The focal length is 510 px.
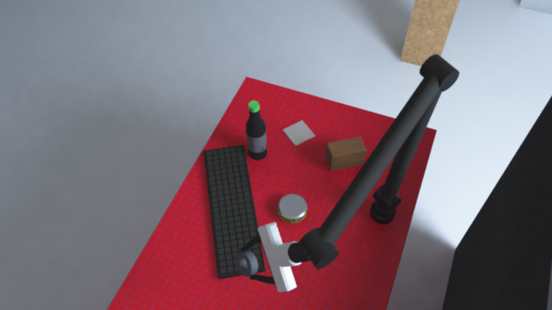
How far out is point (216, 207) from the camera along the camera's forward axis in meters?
1.485

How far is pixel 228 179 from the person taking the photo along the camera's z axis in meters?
1.544

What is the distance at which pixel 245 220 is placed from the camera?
57.28 inches

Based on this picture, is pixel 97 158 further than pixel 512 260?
Yes

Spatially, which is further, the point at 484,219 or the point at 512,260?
the point at 484,219

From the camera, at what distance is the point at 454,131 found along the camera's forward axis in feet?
8.456

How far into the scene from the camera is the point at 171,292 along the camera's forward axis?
1351 millimetres

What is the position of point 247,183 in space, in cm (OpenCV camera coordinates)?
(-8.7, 8.7, 152.9)

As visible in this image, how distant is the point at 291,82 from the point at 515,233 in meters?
1.686

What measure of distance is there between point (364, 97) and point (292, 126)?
115.3 cm

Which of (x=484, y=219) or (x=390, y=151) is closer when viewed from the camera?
(x=390, y=151)

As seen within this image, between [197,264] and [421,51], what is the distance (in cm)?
191.1

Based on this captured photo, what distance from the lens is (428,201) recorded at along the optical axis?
7.674 feet

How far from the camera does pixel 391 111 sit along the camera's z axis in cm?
266.5

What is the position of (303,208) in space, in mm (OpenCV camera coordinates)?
(79, 153, 1455)

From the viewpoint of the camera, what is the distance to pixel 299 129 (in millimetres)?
1663

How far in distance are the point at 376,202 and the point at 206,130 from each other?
1347mm
